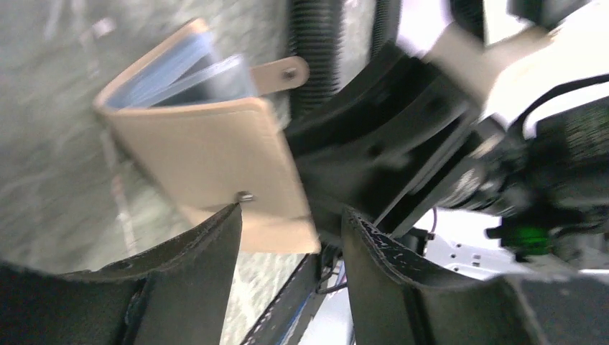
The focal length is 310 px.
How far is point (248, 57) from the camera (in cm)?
22.7
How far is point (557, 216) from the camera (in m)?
0.208
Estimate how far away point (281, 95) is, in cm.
28.4
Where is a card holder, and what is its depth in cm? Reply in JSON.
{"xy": [189, 116], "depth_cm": 11.9}
